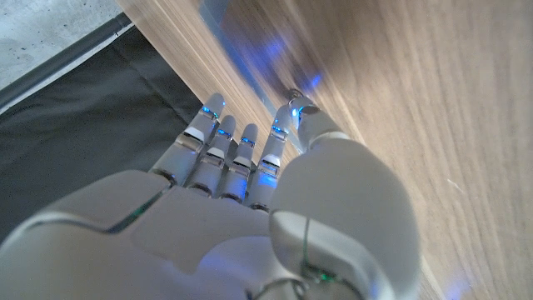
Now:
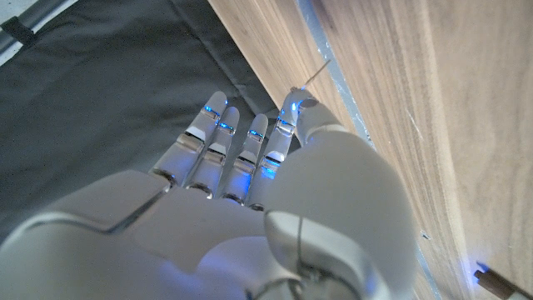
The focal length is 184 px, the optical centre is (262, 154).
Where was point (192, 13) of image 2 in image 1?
[164, 86]
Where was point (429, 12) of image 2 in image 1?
[347, 109]
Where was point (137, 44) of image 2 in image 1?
[109, 117]
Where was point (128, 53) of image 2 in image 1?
[99, 126]
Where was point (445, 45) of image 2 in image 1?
[365, 130]
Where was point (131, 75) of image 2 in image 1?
[100, 146]
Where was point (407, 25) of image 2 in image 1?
[335, 114]
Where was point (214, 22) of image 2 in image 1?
[185, 91]
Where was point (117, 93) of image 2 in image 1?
[85, 166]
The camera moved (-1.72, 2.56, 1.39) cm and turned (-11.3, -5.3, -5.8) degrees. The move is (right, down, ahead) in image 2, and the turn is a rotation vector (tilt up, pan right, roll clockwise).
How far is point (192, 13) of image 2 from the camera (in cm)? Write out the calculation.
In image 1: (164, 86)
Lens distortion: small, but non-square pixels can throw off triangulation
Depth ~ 36.3 cm
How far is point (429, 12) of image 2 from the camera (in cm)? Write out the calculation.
In image 1: (347, 109)
Lens distortion: small, but non-square pixels can throw off triangulation
Depth ~ 10.2 cm
